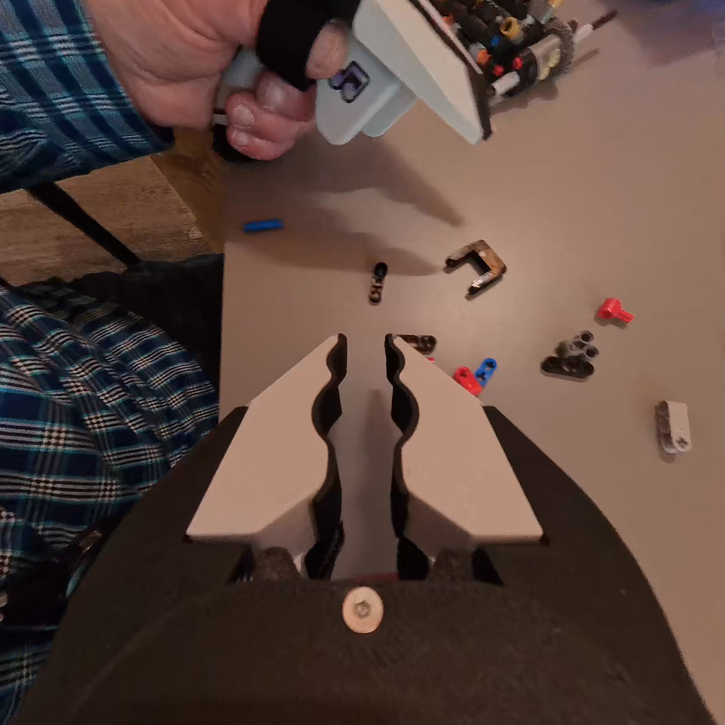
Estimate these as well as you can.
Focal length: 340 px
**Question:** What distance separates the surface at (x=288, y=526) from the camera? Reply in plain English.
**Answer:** In camera coordinates, the surface at (x=288, y=526) has a depth of 2.6 in.

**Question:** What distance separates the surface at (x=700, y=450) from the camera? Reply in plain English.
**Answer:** In camera coordinates, the surface at (x=700, y=450) has a depth of 6.1 in.

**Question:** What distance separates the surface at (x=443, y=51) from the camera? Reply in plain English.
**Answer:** In camera coordinates, the surface at (x=443, y=51) has a depth of 5.5 in.

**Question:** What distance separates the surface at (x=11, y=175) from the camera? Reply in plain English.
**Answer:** In camera coordinates, the surface at (x=11, y=175) has a depth of 8.3 in.

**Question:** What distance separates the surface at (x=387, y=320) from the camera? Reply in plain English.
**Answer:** In camera coordinates, the surface at (x=387, y=320) has a depth of 7.4 in.

